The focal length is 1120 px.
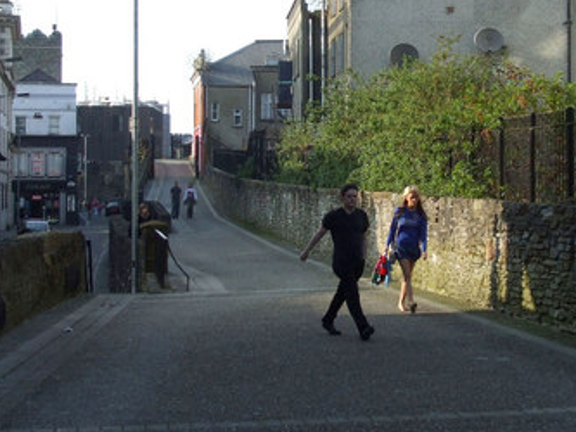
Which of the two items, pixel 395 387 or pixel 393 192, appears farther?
pixel 393 192

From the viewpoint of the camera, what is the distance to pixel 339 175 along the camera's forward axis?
104ft

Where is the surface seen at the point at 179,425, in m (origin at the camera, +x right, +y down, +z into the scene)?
(-0.71, 1.38, 7.46)

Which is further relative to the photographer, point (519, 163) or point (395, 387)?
point (519, 163)

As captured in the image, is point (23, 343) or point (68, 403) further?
point (23, 343)

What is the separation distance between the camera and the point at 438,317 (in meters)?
14.2

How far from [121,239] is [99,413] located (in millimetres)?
22236

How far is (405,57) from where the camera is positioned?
27294 mm

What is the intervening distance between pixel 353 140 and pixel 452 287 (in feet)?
48.6

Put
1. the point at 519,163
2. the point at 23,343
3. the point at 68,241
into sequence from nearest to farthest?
1. the point at 23,343
2. the point at 519,163
3. the point at 68,241

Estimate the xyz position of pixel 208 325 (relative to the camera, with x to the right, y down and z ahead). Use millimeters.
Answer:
(-937, 1294, 13352)

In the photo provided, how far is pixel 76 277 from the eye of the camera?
68.3ft

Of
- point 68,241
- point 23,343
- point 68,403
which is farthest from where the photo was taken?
point 68,241

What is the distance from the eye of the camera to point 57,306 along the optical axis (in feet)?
57.5

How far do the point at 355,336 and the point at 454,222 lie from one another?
5842 mm

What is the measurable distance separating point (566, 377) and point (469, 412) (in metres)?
1.69

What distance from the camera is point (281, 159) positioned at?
43.6 meters

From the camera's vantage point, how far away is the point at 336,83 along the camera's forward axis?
35.0 m

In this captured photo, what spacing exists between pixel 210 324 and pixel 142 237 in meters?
14.1

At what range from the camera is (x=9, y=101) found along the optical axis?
232 feet

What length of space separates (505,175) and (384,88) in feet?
42.3

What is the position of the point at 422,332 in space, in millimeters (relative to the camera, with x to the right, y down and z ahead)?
(1483, 1280, 12339)

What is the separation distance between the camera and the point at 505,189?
16054 mm
